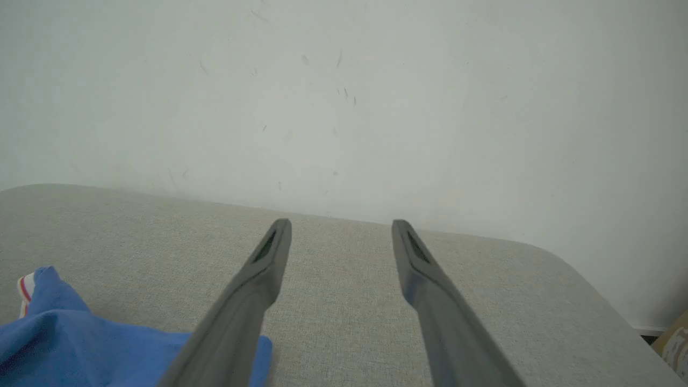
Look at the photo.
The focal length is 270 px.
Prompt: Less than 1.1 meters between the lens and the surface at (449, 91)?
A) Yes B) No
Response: A

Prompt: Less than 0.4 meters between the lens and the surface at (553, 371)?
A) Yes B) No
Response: A

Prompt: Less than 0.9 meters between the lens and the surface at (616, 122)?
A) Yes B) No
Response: A

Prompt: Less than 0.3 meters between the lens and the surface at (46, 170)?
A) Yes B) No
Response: B

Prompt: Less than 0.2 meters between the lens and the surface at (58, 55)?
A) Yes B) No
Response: B

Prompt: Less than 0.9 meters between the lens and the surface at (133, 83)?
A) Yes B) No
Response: A

